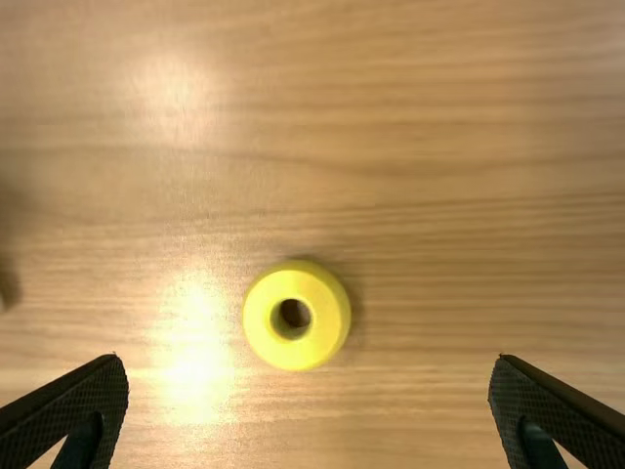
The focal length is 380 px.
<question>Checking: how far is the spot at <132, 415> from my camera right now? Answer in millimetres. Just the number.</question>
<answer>196</answer>
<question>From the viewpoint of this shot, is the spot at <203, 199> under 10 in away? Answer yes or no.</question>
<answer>yes</answer>
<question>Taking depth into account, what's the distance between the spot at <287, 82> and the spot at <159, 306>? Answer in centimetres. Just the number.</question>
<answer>12.9</answer>
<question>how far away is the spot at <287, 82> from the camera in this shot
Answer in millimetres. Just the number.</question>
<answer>183</answer>
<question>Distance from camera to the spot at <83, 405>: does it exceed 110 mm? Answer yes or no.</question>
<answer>no</answer>
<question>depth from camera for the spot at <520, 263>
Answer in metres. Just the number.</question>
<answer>0.170</answer>
